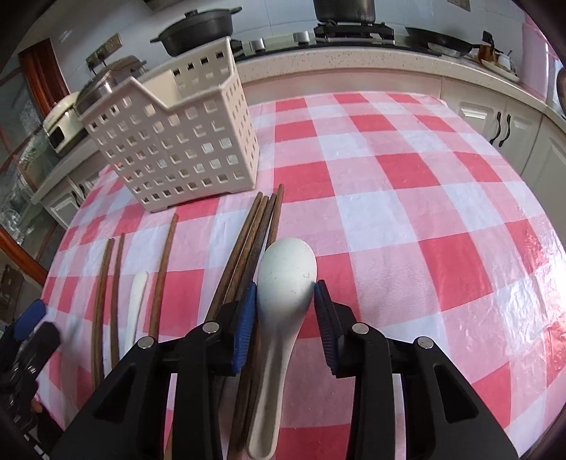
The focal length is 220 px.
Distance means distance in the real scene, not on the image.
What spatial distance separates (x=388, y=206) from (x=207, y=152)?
16.3 centimetres

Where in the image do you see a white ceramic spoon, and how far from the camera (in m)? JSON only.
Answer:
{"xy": [287, 276], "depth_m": 0.116}

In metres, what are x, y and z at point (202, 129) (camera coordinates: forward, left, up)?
(0.155, 0.067, 0.085)

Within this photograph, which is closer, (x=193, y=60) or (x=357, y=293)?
(x=357, y=293)

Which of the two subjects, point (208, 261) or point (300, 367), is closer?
point (300, 367)

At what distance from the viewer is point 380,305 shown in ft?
0.41

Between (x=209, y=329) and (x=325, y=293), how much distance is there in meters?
0.06

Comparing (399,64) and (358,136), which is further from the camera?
(399,64)

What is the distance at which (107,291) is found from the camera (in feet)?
0.57

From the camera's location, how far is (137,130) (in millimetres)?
143

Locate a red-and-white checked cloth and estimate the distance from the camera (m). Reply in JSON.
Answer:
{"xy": [425, 177], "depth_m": 0.184}

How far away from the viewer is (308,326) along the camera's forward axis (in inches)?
5.02

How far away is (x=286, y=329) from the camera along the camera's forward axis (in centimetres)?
11.2

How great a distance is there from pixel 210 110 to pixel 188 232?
0.375ft

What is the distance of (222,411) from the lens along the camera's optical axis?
0.10m

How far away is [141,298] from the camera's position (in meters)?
0.16

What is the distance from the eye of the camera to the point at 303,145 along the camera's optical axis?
25.0 cm

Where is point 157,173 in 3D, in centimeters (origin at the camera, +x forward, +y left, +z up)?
(18.6, 12.7, 6.0)
